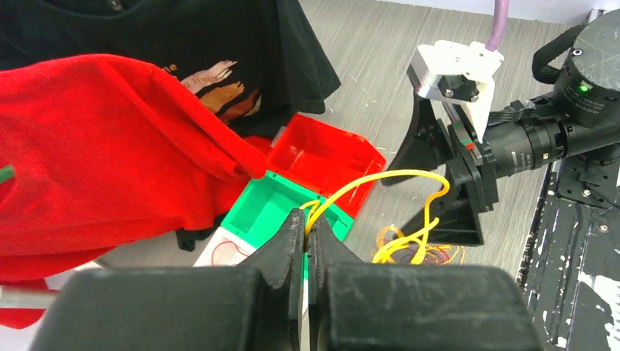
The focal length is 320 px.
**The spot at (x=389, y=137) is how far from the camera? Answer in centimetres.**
roughly 60.3 cm

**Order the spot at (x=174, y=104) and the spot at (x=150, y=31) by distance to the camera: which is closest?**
the spot at (x=174, y=104)

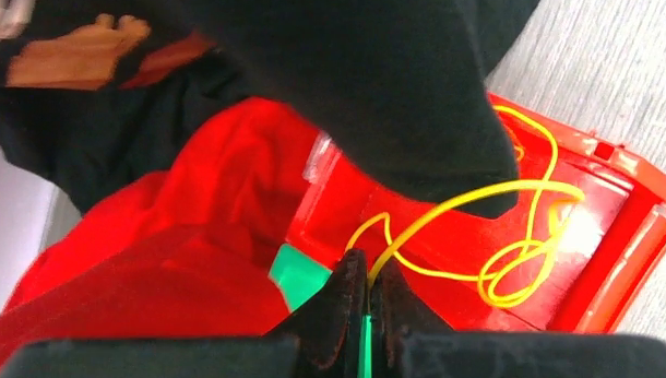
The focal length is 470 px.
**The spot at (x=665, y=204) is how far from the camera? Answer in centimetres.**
roughly 21.4 cm

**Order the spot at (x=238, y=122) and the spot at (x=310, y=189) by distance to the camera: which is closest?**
the spot at (x=310, y=189)

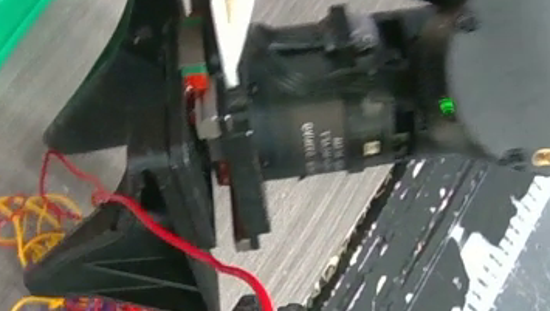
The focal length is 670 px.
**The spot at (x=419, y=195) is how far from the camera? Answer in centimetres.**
roughly 50.9 cm

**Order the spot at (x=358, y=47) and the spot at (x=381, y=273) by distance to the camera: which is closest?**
the spot at (x=358, y=47)

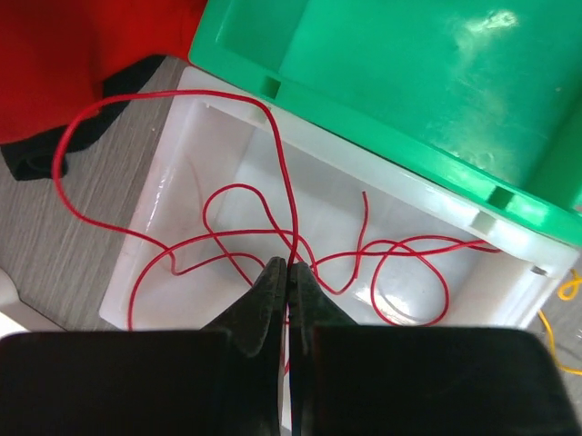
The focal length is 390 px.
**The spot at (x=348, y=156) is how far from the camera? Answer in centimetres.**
roughly 14.2 cm

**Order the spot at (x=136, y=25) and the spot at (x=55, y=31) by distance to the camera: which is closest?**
the spot at (x=55, y=31)

